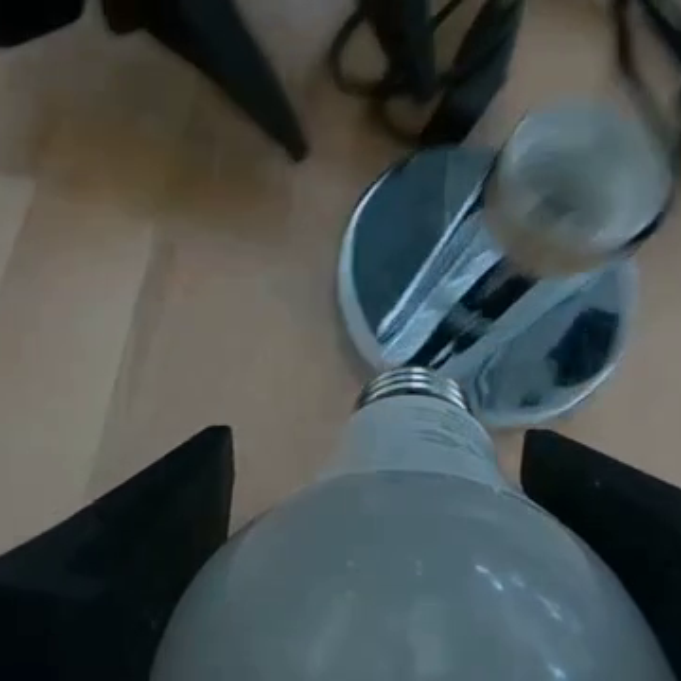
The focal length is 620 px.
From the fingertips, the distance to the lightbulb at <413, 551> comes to 4.8 centimeters.
